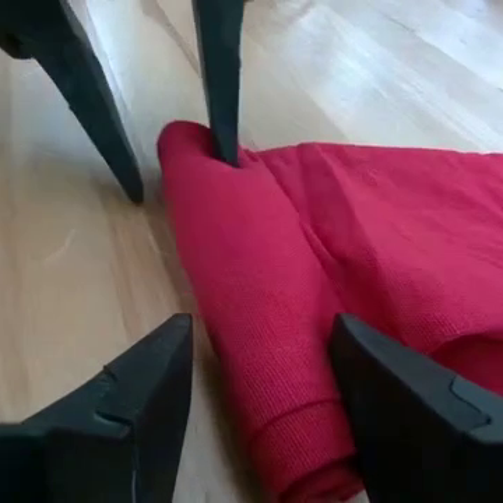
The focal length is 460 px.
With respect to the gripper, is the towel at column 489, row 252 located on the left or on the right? Right
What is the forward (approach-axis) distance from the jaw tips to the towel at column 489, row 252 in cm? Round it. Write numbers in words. Four centimetres
